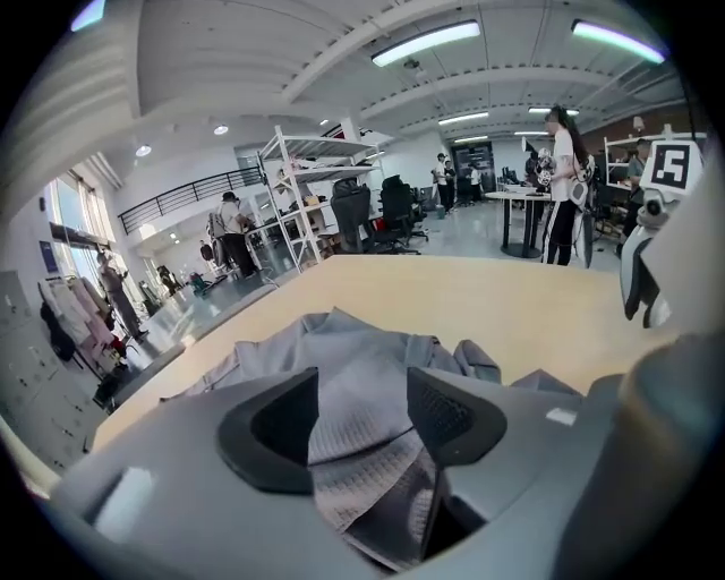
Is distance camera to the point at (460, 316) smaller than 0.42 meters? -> yes
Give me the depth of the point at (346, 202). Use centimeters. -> about 155.1 centimeters
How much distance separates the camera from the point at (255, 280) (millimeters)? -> about 2556 millimeters
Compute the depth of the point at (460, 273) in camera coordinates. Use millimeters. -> about 335 millimeters
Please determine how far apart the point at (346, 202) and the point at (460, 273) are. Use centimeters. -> about 149.5 centimeters
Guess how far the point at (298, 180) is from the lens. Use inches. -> about 78.1 inches
